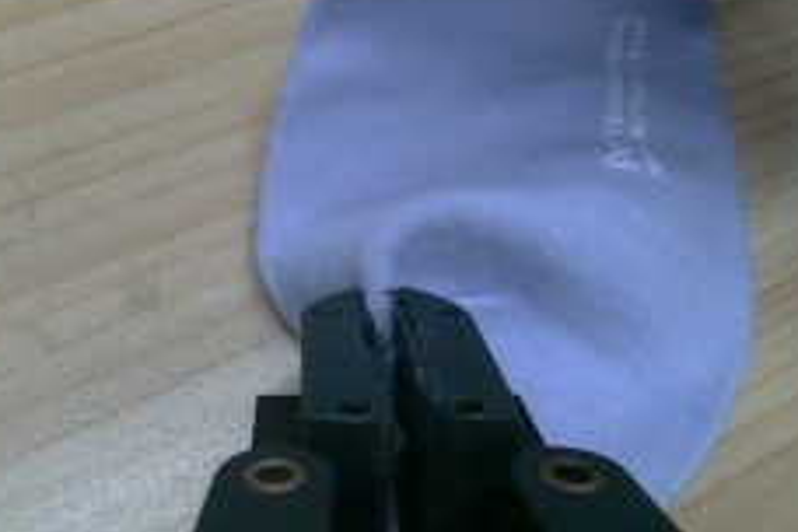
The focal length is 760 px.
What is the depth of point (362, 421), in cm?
7.5
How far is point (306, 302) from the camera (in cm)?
10.4
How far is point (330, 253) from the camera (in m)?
0.100
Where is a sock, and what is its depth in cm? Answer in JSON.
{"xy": [498, 166], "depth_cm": 11.1}
